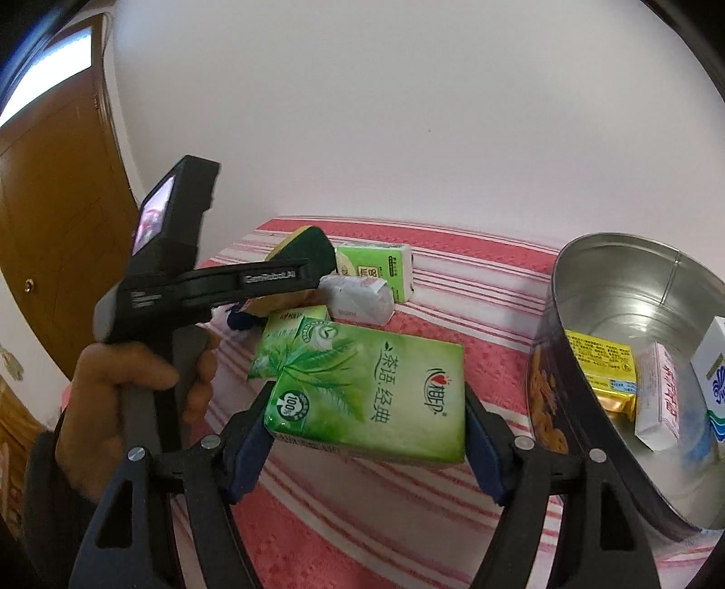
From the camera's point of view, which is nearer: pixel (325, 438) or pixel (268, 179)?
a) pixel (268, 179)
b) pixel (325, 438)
b
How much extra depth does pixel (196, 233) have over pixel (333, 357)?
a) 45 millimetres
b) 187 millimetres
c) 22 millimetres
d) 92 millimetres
c
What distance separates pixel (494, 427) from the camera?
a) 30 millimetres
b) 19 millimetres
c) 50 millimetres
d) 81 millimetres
d
